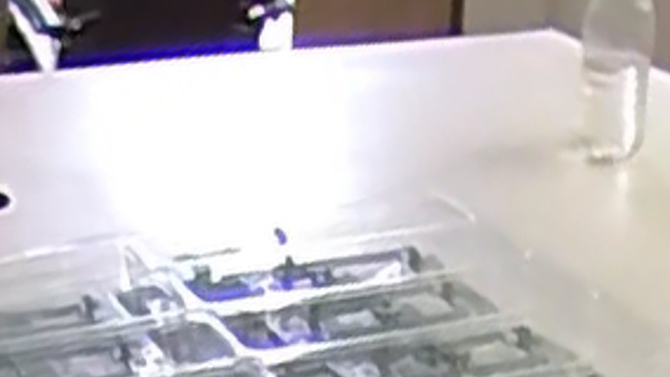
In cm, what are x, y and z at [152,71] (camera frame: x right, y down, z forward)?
(-16.6, -10.6, 130.1)

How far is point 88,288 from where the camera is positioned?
2.147ft

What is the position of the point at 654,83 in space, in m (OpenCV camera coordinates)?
(0.239, -0.079, 1.078)

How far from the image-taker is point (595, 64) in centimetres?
103.9

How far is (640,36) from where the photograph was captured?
1.048 m

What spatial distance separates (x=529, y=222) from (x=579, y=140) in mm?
72

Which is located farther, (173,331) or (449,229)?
(449,229)

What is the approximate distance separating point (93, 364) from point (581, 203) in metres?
0.564

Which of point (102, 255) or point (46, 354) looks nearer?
point (46, 354)

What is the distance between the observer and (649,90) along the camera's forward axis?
3.538ft

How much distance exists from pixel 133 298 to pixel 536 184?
47.6 cm

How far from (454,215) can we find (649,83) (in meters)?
0.428

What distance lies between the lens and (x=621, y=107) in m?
1.060

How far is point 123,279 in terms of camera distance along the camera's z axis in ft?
2.263

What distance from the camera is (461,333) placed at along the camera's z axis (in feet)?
1.976

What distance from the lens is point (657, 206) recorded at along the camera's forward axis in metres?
1.100

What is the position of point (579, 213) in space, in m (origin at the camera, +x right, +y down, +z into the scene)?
(0.185, 0.019, 1.088)

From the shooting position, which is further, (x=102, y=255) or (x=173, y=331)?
(x=102, y=255)

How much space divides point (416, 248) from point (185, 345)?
146 mm

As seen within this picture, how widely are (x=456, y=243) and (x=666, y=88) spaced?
457 millimetres

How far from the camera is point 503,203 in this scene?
107.0cm
